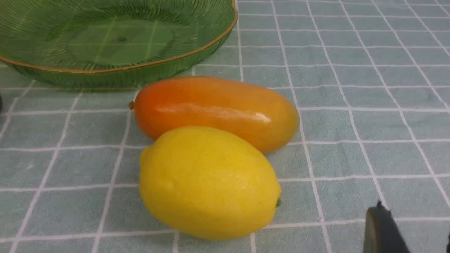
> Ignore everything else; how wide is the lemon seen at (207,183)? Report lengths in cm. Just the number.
8.2
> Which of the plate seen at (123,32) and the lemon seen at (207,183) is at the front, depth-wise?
lemon
